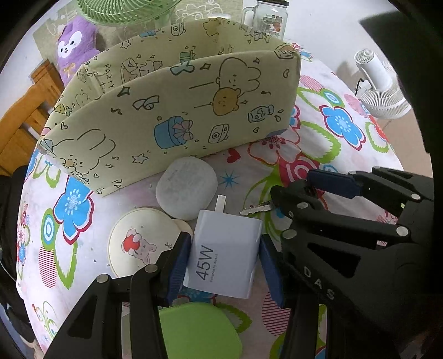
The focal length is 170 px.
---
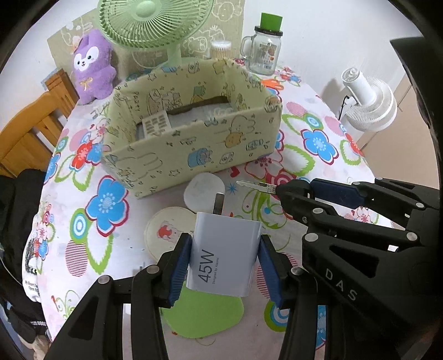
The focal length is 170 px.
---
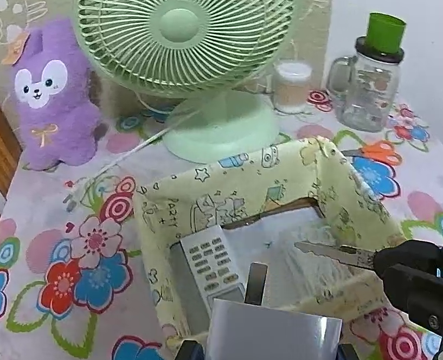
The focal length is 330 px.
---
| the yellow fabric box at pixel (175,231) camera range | 335 mm |
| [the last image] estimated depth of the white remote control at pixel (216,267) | 305 mm |
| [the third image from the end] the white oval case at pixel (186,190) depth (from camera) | 132 mm |
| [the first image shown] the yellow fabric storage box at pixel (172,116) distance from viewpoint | 96 mm |
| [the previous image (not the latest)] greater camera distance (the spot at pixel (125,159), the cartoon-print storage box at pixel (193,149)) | the cartoon-print storage box at pixel (193,149) |
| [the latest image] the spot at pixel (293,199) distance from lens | 359 mm |
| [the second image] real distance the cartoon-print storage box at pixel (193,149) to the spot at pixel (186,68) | 155 mm |
